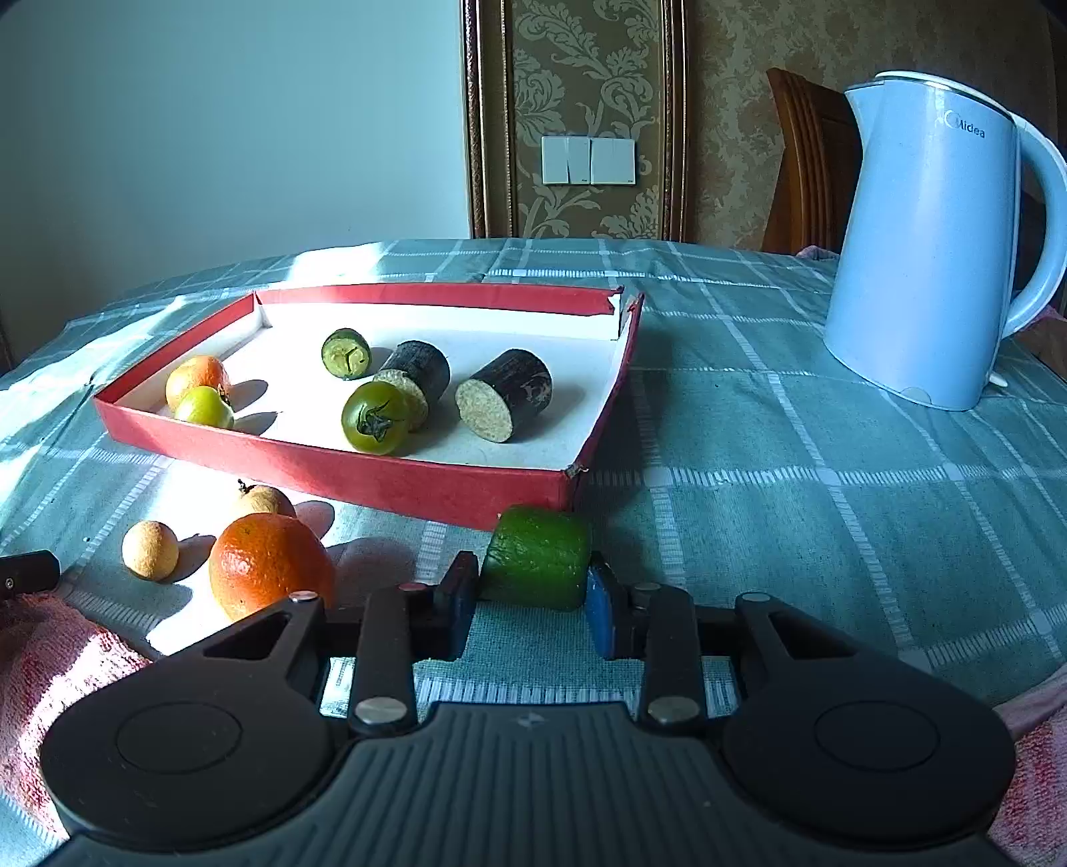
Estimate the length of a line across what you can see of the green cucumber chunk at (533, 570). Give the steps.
Actual span ≈ 3.0 cm
Edge pixels: (529, 605), (543, 509)
Span in pixels = √((543 − 529)² + (605 − 509)²) = 97 px
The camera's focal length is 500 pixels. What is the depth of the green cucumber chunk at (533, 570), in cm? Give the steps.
Distance from the camera = focal length × actual span ÷ span in pixels = 500 × 3.0 ÷ 97 = 15.5 cm
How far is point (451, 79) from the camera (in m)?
0.685
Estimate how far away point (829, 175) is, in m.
0.784
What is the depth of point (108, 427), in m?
0.245
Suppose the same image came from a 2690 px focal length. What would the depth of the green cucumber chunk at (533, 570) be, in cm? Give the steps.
Distance from the camera = focal length × actual span ÷ span in pixels = 2690 × 3.0 ÷ 97 = 83.2 cm
